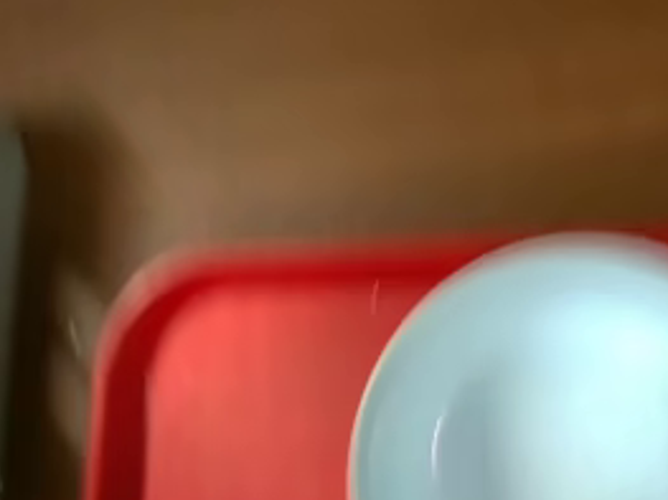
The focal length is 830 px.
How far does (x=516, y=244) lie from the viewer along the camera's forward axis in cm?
27.7

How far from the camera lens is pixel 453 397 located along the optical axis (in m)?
0.236

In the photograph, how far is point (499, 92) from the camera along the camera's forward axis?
0.290 m

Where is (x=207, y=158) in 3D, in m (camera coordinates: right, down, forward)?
(-0.050, -0.037, 0.333)

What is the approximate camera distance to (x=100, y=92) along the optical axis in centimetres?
35.8

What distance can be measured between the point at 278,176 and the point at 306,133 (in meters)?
0.020

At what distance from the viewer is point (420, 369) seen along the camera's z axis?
0.234m

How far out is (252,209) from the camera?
32.1 centimetres

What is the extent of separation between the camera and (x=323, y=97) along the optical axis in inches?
12.44

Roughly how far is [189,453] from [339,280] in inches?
3.39

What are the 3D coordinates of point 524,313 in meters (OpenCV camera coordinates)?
(0.053, 0.017, 0.229)

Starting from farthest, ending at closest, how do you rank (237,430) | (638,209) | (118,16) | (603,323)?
(118,16) > (237,430) > (638,209) > (603,323)

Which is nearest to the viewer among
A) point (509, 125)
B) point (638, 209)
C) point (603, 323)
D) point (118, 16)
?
point (603, 323)

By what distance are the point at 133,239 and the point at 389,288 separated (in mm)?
113

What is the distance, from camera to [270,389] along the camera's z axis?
30.6 cm

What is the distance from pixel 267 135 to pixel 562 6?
0.122 m

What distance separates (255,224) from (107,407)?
0.086 metres

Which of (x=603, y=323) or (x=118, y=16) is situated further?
(x=118, y=16)

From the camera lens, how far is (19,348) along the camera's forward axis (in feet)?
1.161

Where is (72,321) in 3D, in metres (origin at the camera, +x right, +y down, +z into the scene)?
(-0.105, 0.028, 0.346)

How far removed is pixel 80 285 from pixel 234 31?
0.122 meters

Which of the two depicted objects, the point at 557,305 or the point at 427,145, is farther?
the point at 427,145

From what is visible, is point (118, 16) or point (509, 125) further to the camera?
point (118, 16)
